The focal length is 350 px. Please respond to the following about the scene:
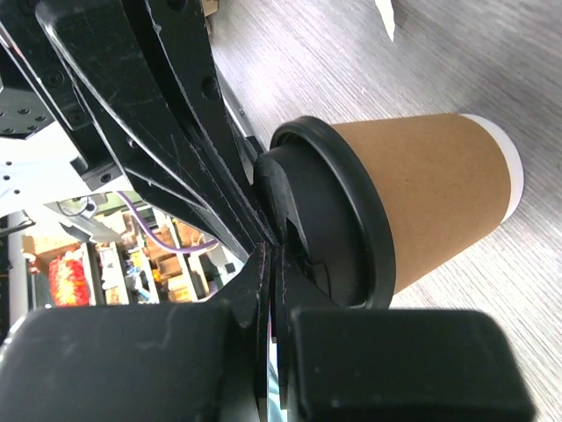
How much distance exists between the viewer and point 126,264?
3.794 metres

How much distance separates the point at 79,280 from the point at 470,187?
4.128m

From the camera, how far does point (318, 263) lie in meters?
0.112

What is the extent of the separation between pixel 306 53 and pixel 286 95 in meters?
0.062

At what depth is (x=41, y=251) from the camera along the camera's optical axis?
143.70 inches

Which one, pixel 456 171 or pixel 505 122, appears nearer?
pixel 456 171

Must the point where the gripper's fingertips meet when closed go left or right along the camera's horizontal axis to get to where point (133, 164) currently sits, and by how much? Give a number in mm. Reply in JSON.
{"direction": "left", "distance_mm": 66}

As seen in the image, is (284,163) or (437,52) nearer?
(284,163)

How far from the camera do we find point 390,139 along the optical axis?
0.417 ft

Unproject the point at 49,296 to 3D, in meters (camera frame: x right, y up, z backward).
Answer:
(-2.426, -0.896, -3.547)

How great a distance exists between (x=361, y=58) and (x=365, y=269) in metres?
0.164

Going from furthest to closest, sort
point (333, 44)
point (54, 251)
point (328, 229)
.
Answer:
point (54, 251) > point (333, 44) > point (328, 229)

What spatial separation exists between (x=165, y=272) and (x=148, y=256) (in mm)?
283

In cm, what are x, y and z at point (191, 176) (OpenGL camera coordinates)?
(-3.6, 1.4, -13.7)

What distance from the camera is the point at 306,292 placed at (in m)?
0.090

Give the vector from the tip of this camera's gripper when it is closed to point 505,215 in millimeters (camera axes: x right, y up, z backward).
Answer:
(104, 16, -5)

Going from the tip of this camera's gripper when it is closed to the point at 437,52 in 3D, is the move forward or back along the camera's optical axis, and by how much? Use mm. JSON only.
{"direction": "forward", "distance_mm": 22}

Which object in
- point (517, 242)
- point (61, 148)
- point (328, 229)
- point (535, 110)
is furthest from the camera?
point (61, 148)

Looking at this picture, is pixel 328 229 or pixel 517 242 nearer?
pixel 328 229

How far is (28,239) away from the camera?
145.07 inches

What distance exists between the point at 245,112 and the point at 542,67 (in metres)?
0.398

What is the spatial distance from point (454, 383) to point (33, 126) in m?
0.280

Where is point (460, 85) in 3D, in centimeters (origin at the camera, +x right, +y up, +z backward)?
(8.7, 6.1, -16.6)

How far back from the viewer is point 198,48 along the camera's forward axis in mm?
126

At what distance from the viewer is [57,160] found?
41.0 centimetres

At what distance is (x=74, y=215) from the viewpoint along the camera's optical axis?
0.848 meters

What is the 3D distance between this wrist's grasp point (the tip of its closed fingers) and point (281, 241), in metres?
0.006
